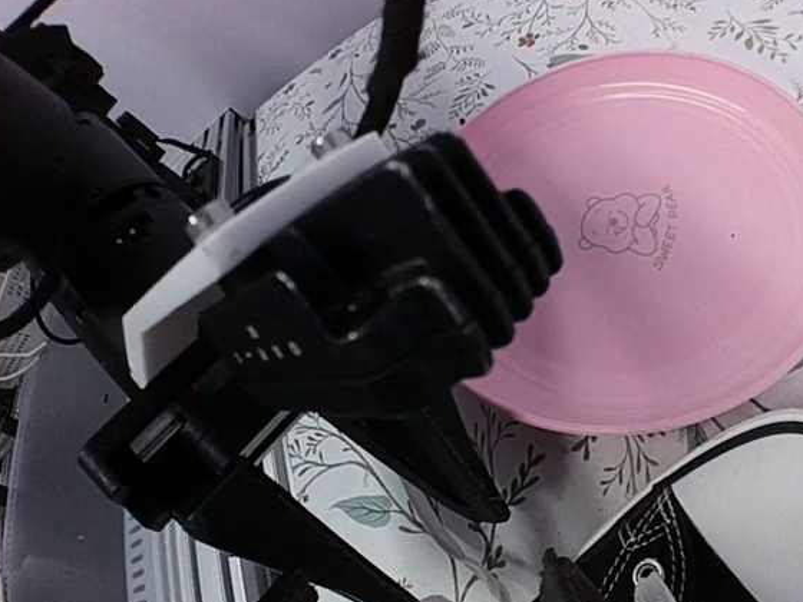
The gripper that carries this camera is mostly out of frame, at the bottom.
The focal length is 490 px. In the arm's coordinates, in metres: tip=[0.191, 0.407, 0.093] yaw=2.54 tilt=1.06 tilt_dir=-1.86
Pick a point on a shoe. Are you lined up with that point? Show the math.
Shoe: at (737, 565)
Spot straight below the gripper: (543, 584)
Offset right in the picture ≈ 0.065 m
Offset up in the picture ≈ -0.005 m (measured in the arm's xy plane; from this camera angle, the point appears above the landing spot)
Picture right, in the arm's axes = (cos(yaw), sin(yaw)) = (cos(2.54), sin(2.54)) = (-0.824, 0.566)
Picture up, in the arm's axes = (-sin(yaw), cos(yaw)) = (-0.566, -0.824)
Move = offset right × picture right + offset up × picture up = 0.065 × (-0.824, 0.566) + (-0.005) × (-0.566, -0.824) = (-0.051, 0.041) m
New position = tip + move = (0.191, 0.407) + (-0.051, 0.041) = (0.140, 0.448) m
Length of the move = √((-0.051)² + 0.041²) = 0.065 m
Lined up (within 0.02 m)? 0.065 ≥ 0.02, so no
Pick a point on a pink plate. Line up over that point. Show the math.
Pink plate: at (696, 199)
Spot straight below the gripper: (543, 584)
Offset right in the picture ≈ 0.093 m
Offset up in the picture ≈ 0.139 m
Picture right, in the arm's axes = (cos(yaw), sin(yaw)) = (cos(2.54), sin(2.54)) = (-0.824, 0.566)
Picture up, in the arm's axes = (-sin(yaw), cos(yaw)) = (-0.566, -0.824)
Move = offset right × picture right + offset up × picture up = 0.093 × (-0.824, 0.566) + 0.139 × (-0.566, -0.824) = (-0.155, -0.062) m
New position = tip + move = (0.191, 0.407) + (-0.155, -0.062) = (0.036, 0.345) m
Length of the move = √((-0.155)² + (-0.062)²) = 0.167 m
Already lined up (within 0.02 m)? 0.167 ≥ 0.02, so no
